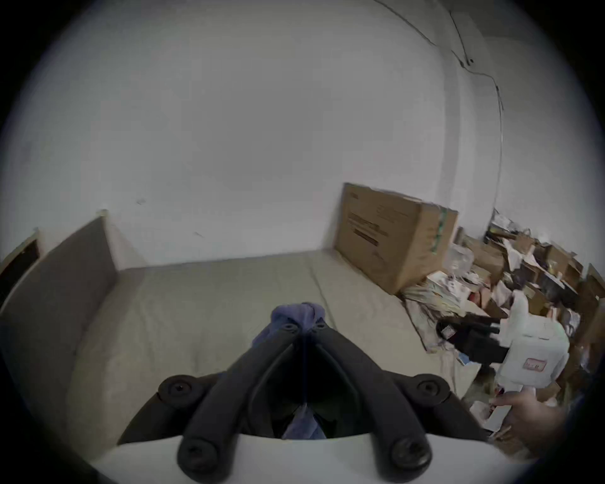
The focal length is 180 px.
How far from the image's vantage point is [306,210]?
1.134 meters

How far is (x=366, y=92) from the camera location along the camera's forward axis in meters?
0.921

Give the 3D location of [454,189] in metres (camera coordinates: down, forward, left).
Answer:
(-0.652, 1.619, -1.866)

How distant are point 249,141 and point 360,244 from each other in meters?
0.871

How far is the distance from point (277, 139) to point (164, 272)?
965mm

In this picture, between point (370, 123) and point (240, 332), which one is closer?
point (240, 332)

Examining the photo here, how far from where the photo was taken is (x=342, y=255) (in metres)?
1.243

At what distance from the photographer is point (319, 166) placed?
1.049 m

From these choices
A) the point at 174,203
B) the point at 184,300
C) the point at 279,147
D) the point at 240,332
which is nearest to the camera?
the point at 240,332

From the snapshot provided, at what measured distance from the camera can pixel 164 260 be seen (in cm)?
85.5

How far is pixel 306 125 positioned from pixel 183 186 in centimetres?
76.6

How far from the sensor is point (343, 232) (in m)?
1.228

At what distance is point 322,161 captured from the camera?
3.412 ft

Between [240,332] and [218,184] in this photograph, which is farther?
[218,184]

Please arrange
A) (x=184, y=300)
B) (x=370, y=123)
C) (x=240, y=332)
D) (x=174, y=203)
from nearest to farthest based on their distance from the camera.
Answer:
(x=240, y=332) < (x=184, y=300) < (x=174, y=203) < (x=370, y=123)

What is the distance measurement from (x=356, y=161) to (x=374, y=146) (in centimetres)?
21.0

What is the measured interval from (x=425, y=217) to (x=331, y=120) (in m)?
0.792

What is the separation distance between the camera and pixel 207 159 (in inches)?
30.47

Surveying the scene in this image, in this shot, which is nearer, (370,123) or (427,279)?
(427,279)

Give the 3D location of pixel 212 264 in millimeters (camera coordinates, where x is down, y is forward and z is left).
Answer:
(124, 938, 513)

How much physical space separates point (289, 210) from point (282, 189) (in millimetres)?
141

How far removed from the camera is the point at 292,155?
3.134ft

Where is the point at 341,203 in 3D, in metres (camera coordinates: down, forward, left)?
(-0.280, 1.223, -0.275)
